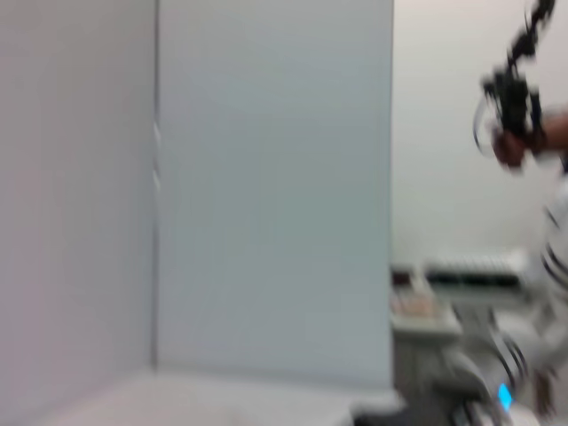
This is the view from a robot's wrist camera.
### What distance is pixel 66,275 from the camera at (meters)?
The camera is 0.721 m from pixel 66,275.

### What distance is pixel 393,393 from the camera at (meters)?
The camera is 0.759 m from pixel 393,393.

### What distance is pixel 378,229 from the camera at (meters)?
The camera is 0.801 m from pixel 378,229.

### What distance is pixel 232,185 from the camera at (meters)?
The camera is 0.883 m from pixel 232,185.

